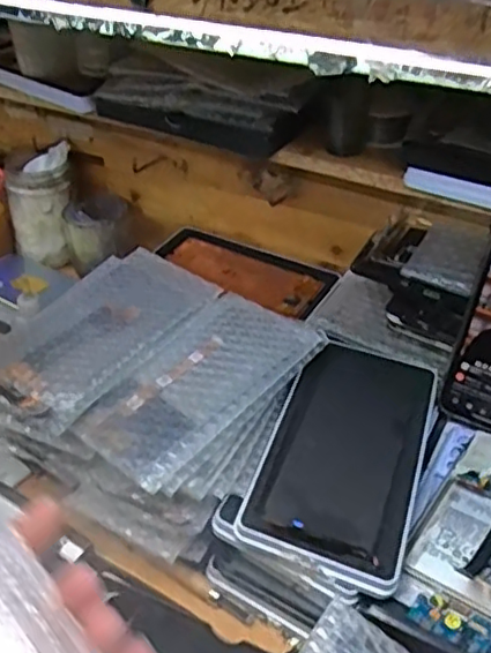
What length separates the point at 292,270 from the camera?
0.66m

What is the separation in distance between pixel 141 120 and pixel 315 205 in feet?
0.57

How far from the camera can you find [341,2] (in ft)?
0.57

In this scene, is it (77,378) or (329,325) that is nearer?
(77,378)

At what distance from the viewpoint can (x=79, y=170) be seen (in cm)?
74.9

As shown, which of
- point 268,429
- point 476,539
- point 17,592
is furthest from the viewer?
point 268,429

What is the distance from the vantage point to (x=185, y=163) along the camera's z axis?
67.8 centimetres

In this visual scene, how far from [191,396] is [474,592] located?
8.17 inches

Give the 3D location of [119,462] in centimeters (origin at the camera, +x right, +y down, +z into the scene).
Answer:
(-7.9, 8.4, 44.3)

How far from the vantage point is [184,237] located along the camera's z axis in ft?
2.35

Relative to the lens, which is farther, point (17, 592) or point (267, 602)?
point (267, 602)

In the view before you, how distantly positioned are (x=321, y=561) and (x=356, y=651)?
50 millimetres

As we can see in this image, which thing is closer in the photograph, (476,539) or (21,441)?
(476,539)

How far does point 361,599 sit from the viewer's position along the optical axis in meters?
0.43

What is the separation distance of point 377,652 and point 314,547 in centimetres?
6.3

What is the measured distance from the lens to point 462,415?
52.3 cm

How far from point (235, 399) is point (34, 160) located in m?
0.40

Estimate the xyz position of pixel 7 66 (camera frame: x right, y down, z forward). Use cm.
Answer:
(-23.7, -25.9, 66.8)

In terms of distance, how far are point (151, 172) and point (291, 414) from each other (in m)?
0.32

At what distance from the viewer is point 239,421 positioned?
47.2cm

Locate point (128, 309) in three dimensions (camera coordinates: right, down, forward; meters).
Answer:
(-0.089, -0.013, 0.530)

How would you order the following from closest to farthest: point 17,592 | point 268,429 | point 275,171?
1. point 17,592
2. point 268,429
3. point 275,171

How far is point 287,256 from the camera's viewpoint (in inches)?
26.22
